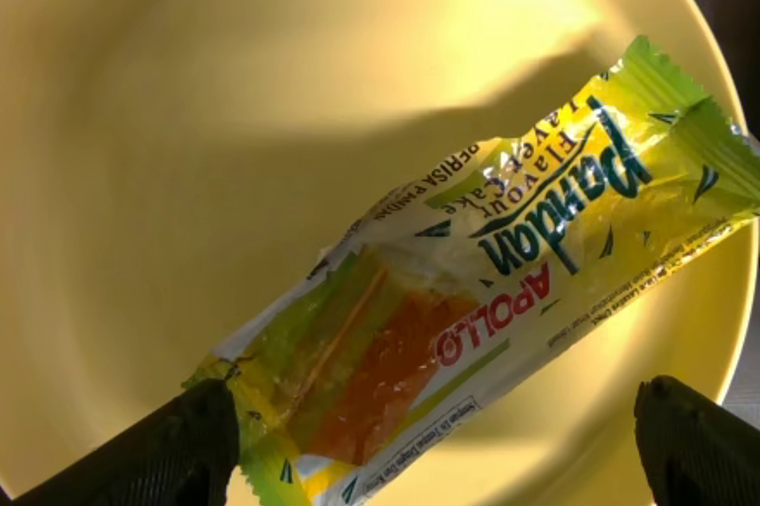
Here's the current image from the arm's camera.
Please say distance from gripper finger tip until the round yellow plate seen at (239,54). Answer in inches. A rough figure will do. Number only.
4
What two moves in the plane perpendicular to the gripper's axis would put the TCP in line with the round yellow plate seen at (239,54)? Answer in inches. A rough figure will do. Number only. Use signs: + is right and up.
(-2, 2)
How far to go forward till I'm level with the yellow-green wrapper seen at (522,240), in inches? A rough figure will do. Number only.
1
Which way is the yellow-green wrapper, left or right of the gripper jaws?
right
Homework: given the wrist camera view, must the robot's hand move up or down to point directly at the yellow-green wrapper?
up
